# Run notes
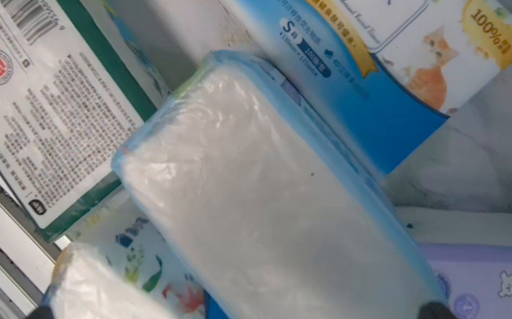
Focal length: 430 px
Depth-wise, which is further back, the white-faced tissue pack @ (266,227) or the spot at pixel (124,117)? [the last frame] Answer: the spot at pixel (124,117)
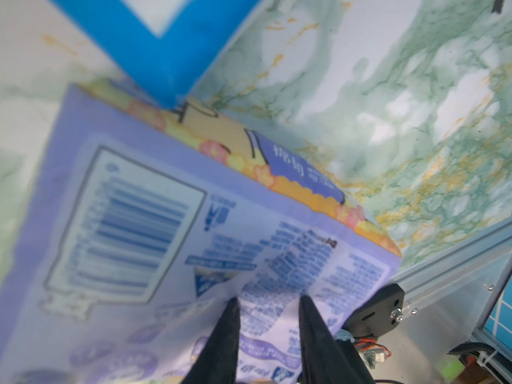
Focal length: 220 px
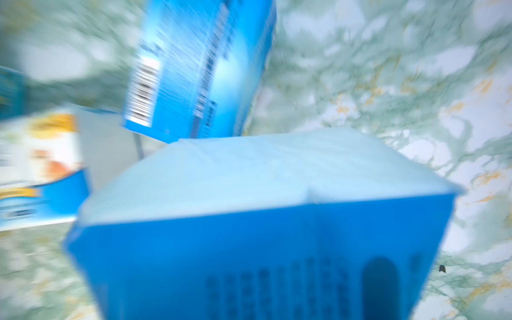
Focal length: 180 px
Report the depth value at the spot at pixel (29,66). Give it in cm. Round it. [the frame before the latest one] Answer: 8 cm
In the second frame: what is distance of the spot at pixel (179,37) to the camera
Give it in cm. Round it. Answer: 8 cm
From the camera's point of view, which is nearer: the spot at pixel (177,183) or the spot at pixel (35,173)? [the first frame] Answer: the spot at pixel (177,183)
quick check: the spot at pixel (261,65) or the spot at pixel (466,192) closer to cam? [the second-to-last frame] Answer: the spot at pixel (261,65)
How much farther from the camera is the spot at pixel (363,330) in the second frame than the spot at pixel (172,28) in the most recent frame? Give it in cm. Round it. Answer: 12 cm
